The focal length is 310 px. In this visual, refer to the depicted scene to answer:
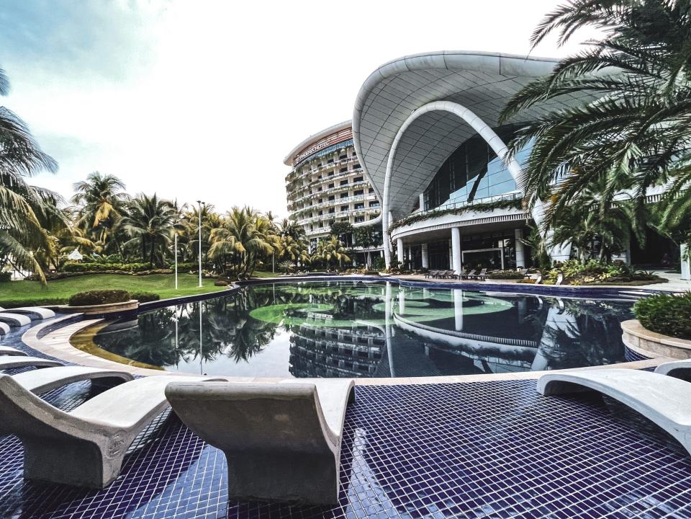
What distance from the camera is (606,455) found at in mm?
2514

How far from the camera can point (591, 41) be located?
564cm

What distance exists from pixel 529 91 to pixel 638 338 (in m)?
4.88

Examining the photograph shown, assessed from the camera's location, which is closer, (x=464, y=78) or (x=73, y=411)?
(x=73, y=411)

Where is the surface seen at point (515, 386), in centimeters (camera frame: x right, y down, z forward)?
(221, 165, 403)

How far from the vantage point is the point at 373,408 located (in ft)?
11.6

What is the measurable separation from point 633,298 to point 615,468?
14.5 metres

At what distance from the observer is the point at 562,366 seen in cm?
553

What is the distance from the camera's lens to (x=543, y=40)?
5504 mm

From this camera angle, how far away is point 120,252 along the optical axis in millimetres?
33656

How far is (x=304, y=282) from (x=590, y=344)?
26.5 m

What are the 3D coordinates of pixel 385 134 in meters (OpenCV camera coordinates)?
(4.25, -13.28, 33.00)

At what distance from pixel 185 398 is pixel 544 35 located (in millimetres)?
7296

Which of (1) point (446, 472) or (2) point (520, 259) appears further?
(2) point (520, 259)

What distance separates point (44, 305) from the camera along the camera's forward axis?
471 inches

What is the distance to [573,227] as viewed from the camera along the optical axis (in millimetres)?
9602

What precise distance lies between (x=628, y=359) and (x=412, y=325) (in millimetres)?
5000

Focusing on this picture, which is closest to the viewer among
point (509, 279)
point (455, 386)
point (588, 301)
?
point (455, 386)

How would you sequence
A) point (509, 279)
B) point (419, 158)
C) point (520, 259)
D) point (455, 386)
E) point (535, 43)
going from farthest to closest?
point (419, 158) > point (520, 259) > point (509, 279) > point (535, 43) > point (455, 386)

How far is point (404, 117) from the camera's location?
30.8 m

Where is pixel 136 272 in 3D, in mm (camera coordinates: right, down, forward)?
(-16602, 1057, 24641)

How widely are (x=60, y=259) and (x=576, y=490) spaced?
3223cm
